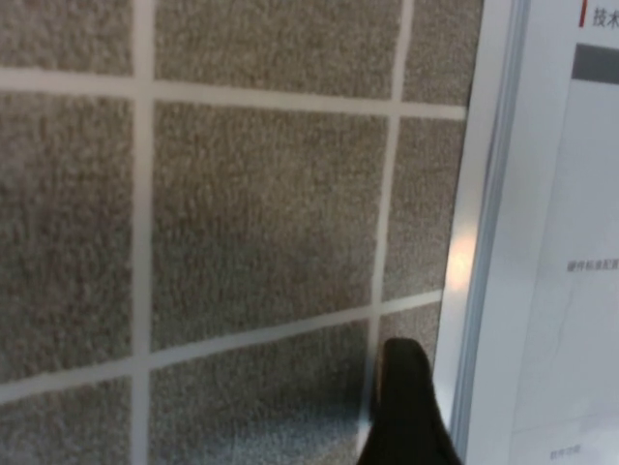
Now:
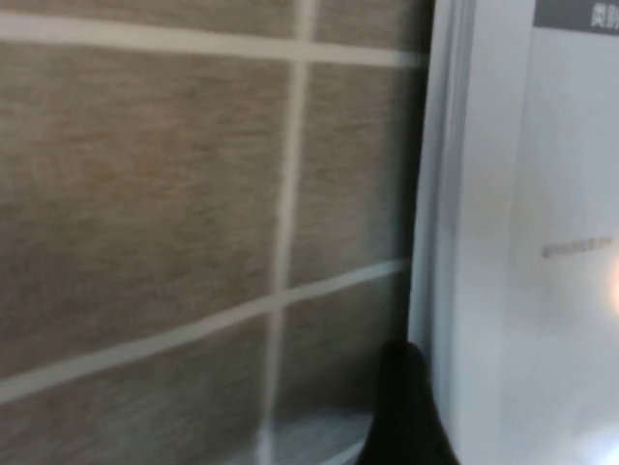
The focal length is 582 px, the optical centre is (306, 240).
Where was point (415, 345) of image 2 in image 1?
on the gripper
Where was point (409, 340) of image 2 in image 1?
on the gripper
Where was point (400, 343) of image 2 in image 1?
on the gripper
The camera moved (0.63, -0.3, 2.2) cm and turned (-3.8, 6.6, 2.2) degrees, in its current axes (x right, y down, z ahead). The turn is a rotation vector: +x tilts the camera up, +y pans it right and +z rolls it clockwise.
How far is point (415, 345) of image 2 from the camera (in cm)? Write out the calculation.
Match in image 1: it moves with the camera, so can't triangulate
Depth: about 11.0 cm
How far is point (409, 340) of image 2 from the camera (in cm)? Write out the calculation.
Match in image 1: it moves with the camera, so can't triangulate
Depth: about 11.4 cm
